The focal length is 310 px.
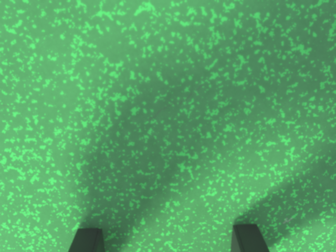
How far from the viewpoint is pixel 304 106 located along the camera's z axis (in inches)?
4.24

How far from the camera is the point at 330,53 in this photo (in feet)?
0.331

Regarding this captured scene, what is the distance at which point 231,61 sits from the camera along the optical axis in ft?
0.331

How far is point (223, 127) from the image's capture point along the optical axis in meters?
0.110

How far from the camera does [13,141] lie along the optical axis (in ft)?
0.363

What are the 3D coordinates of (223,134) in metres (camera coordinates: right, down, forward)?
(0.020, 0.003, 0.111)

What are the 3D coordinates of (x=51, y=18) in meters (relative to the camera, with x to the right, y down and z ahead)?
(-0.035, -0.033, 0.095)

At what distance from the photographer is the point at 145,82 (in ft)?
0.338

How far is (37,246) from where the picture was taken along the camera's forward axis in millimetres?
129

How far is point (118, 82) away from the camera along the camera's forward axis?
0.338 feet

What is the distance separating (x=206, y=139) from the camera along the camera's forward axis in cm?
11.2

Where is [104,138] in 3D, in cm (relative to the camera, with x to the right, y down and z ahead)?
(-2.2, 0.5, 11.1)
